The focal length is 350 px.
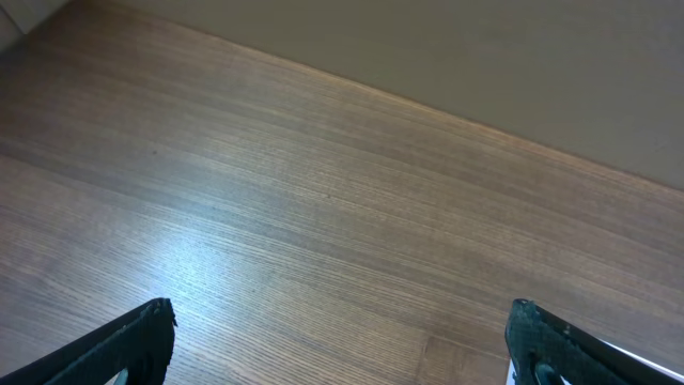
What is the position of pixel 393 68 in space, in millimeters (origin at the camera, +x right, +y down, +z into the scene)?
(67, -161, 448)

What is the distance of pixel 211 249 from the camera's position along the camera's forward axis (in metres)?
0.361

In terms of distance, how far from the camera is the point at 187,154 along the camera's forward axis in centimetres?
41.4

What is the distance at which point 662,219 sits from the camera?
415mm

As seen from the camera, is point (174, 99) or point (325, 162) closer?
point (325, 162)

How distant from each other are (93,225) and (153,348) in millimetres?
354

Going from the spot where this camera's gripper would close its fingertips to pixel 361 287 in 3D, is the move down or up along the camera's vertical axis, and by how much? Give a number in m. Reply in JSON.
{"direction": "down", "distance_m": 0.062}

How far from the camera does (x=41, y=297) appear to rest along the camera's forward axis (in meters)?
0.326

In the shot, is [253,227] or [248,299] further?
[253,227]

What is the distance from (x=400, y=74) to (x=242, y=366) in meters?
0.379

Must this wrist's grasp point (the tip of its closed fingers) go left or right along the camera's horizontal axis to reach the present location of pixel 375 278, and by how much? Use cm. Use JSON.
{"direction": "right", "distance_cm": 3.5}

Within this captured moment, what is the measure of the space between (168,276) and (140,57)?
32.7 centimetres

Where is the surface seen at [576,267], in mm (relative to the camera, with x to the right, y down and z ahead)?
(258, 82, 379)

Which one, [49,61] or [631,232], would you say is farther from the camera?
[49,61]

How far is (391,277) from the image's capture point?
14.19 inches

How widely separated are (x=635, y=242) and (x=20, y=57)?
2.679 ft

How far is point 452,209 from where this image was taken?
40.4cm

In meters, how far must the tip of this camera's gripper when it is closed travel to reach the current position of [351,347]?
0.256

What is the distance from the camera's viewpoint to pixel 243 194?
1.294 ft

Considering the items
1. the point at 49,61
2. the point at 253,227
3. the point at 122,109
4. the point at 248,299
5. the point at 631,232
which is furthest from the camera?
the point at 49,61

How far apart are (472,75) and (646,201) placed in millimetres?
268

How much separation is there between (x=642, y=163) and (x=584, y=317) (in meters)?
0.219

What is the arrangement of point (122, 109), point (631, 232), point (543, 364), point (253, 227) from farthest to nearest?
point (122, 109), point (631, 232), point (253, 227), point (543, 364)

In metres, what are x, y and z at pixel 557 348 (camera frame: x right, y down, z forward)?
(0.046, 0.033, 0.074)

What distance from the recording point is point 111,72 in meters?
0.467

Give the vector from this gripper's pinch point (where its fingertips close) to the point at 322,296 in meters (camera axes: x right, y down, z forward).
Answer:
(-0.019, 0.069, 0.251)

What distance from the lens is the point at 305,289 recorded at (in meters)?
0.348
